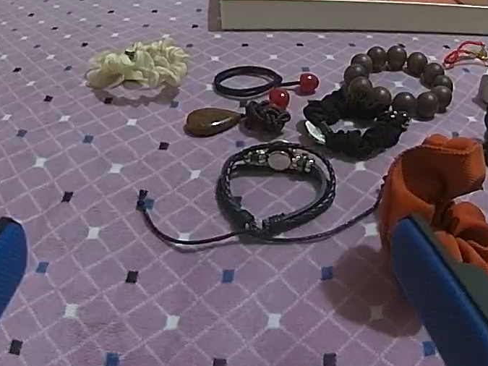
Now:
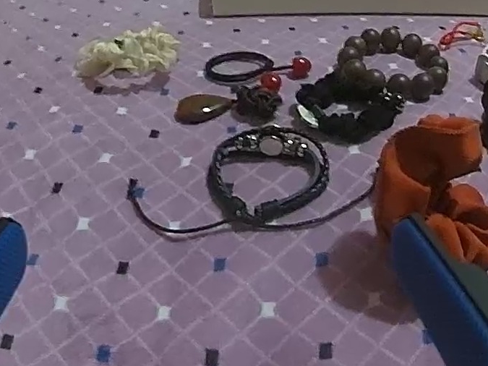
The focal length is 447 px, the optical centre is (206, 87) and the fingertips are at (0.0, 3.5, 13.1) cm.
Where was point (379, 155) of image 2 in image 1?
[385, 173]
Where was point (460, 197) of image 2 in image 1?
[462, 214]
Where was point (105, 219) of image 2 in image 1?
[115, 229]
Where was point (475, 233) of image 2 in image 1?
[476, 250]
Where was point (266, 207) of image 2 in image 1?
[273, 220]
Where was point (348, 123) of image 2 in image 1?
[354, 140]
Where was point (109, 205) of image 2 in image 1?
[118, 215]
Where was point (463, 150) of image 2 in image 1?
[466, 169]
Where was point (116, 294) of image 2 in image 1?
[125, 302]
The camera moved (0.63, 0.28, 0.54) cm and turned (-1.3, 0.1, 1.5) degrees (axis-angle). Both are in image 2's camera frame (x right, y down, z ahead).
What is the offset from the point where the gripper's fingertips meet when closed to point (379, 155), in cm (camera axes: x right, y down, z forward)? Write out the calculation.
Same point in image 1: (385, 173)
Lens distortion: too large to triangulate
Depth ≈ 18.4 cm
Right of the camera ≈ 7.6 cm
Down from the camera ≈ 3.0 cm
Offset = (right, down, depth) - fingertips = (7.6, 3.0, 18.4) - (0.0, 3.5, 13.1) = (7.6, -0.5, 5.3) cm
Would the fingertips close on that exact spot? no
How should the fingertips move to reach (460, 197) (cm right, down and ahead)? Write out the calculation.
Same point in image 1: (462, 214)
Lens distortion: too large to triangulate
Depth ≈ 19.2 cm
Right of the camera ≈ 12.7 cm
Down from the camera ≈ 5.5 cm
Offset = (right, down, depth) - fingertips = (12.7, 5.5, 19.2) - (0.0, 3.5, 13.1) = (12.7, 2.0, 6.1) cm
Would the fingertips close on that exact spot? no
